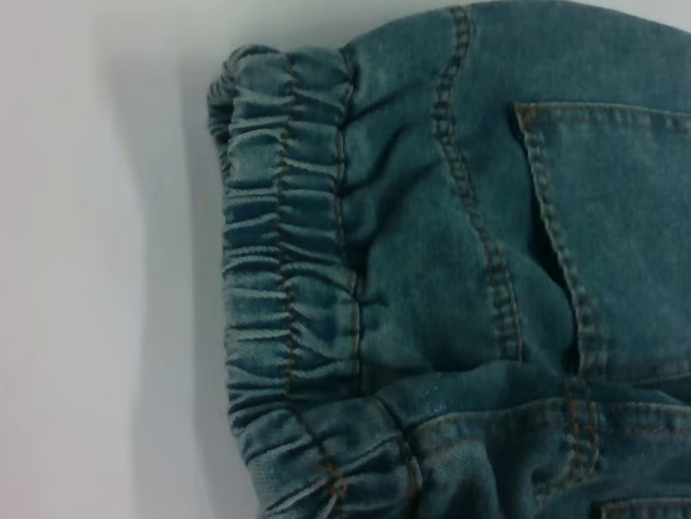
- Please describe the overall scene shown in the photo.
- A blue denim garment lies on a plain, pale surface, with its elasticated waistband toward the left. Stitched seams and a patch pocket are visible on the fabric, which extends beyond the right side of the view. The pale surface to the left of the garment is empty apart from soft shadows.
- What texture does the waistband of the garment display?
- Gathered, with many puckered folds
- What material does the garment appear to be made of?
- The garment appears to be made of denim.
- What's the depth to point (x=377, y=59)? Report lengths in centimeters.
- approximately 24.7 centimeters
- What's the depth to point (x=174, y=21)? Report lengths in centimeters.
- approximately 24.7 centimeters
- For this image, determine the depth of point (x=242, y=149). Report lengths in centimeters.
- approximately 22.9 centimeters
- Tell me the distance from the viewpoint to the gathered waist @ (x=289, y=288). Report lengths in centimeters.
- approximately 22.8 centimeters
